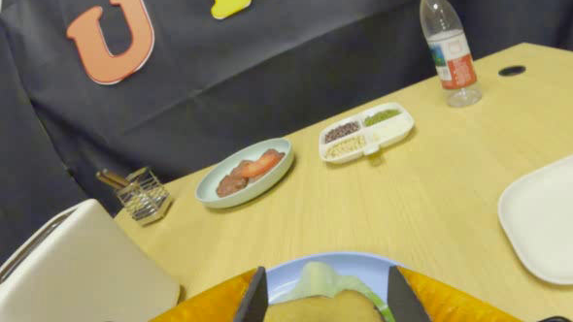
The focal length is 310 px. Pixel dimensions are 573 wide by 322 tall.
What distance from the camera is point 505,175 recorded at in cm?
27.4

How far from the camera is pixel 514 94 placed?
1.337 feet

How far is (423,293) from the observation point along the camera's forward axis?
11.0 cm

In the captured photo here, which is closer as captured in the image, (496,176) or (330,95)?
(496,176)

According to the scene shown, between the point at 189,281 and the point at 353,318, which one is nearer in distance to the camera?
the point at 353,318

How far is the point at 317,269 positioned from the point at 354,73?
0.672 meters

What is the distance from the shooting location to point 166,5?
29.79 inches

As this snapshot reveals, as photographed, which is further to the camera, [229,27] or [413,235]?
[229,27]

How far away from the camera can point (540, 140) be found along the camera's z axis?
0.283 meters

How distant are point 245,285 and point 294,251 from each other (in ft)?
0.691

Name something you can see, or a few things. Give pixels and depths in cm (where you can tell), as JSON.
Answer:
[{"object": "leafy greens", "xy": [326, 283]}, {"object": "wooden table", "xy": [442, 207], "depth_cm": 28.7}, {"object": "small wire basket", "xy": [143, 194]}, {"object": "white toaster", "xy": [80, 278]}, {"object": "orange mat", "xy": [457, 312], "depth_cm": 9.0}]

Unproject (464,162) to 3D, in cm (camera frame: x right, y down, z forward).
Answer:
(21.2, 0.6, 33.3)

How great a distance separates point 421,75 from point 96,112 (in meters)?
1.027

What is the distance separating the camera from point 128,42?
80.8 centimetres

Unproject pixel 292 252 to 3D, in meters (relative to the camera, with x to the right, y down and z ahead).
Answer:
(0.004, 0.117, 0.336)

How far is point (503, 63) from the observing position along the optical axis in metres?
0.545

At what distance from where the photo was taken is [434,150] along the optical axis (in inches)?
15.35

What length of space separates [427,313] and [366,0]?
32.33 inches
